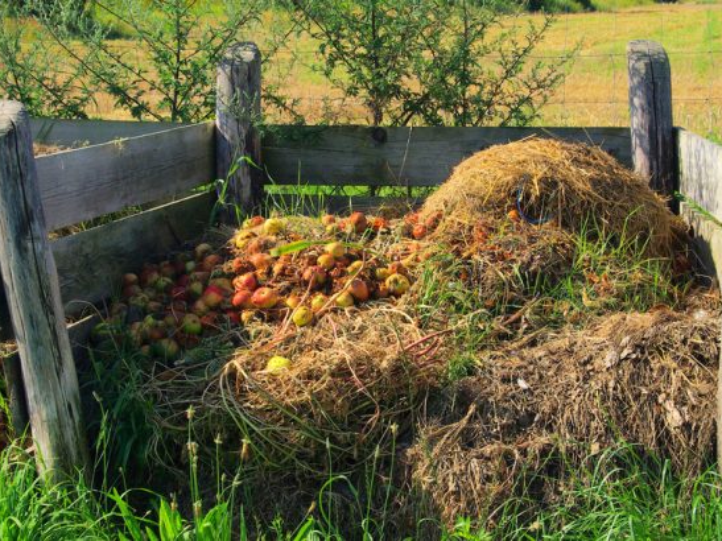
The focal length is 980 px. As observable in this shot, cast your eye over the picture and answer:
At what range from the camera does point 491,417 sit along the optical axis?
385 cm

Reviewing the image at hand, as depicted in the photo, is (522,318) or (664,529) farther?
(522,318)

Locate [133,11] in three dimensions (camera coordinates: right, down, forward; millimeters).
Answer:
(-1353, -1547, 5870)

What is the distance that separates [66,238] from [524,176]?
215 cm

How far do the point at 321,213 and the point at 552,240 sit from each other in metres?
1.42

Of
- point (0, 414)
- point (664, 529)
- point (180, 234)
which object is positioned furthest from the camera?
point (180, 234)

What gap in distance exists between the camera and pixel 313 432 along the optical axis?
12.5 ft

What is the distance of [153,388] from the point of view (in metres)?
4.07

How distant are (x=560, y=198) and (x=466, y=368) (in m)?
1.08

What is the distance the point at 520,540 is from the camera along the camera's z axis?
3.55 m

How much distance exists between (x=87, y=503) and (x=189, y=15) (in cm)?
310

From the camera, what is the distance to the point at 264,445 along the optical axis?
3807 millimetres

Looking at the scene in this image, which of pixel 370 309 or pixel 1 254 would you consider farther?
pixel 370 309

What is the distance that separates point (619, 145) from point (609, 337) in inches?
68.6

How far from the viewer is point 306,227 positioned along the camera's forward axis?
504 cm

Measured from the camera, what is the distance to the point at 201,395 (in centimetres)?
399

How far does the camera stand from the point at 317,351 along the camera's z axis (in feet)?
13.3

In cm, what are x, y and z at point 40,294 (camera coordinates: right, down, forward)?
(-122, 9, 377)

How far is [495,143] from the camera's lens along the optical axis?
549 cm

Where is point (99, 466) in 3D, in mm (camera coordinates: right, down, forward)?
(-1075, 807, 4056)

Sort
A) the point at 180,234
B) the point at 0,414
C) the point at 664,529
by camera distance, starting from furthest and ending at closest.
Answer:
the point at 180,234 > the point at 0,414 > the point at 664,529

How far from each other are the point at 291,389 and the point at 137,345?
2.82 ft

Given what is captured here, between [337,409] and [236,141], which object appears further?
[236,141]
